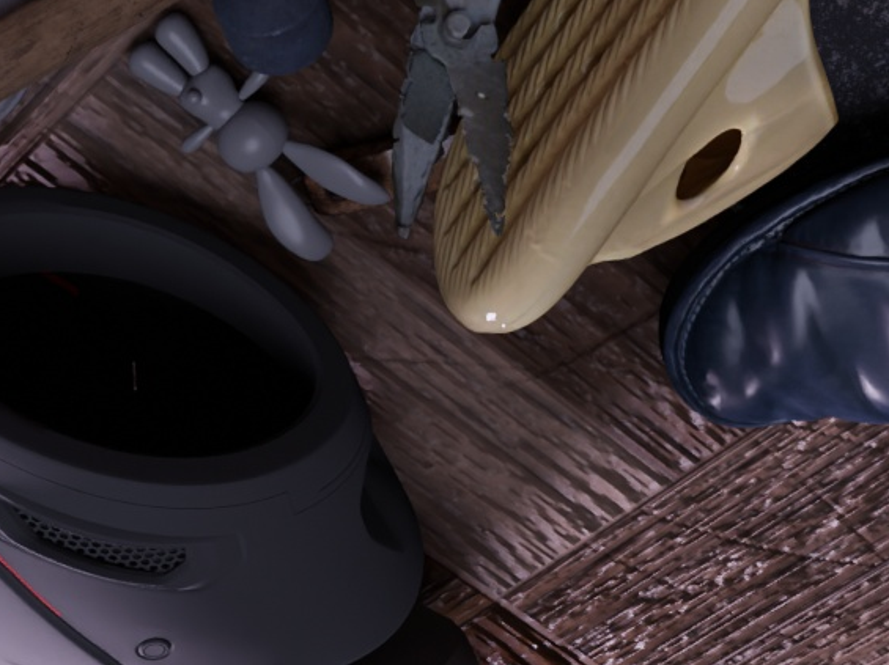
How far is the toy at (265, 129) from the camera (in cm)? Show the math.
Opposite edges: (129, 56), (332, 246)
Actual size ≈ 10.7 cm
Size in pixels = √((332 − 129)² + (246 − 56)²) = 278 px
Focal length ≈ 1440 px
Distance = focal length × actual size ÷ size in pixels = 1440 × 10.7 ÷ 278 = 55.4 cm
